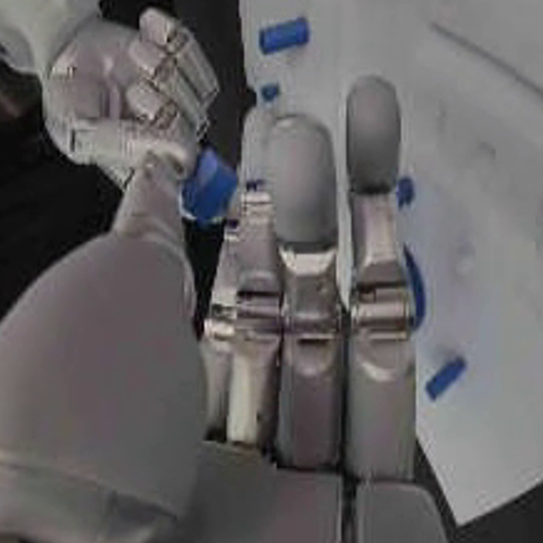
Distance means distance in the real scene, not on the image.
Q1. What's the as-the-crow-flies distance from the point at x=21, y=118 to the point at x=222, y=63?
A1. ~86.0 cm

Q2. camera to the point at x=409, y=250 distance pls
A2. ~22.1 cm

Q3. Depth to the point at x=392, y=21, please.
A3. ~16.6 cm

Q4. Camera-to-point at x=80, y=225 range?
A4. ~94.0 cm

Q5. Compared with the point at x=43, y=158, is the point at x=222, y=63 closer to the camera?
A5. yep

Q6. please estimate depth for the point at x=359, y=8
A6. ~18.4 cm

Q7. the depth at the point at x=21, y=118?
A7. ~85.7 cm

